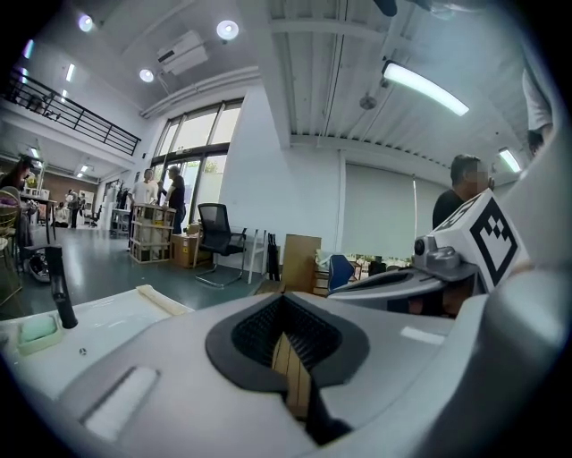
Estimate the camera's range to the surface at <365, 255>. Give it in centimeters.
Close to 227.2 cm.
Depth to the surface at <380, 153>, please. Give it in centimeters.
The surface at <380, 153> sits about 207.9 cm away.
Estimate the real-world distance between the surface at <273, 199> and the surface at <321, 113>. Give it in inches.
About 64.8 in, straight-line.
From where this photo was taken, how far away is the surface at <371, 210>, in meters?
Roughly 2.306 m.
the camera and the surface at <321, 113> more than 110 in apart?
no
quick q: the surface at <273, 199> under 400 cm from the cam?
yes
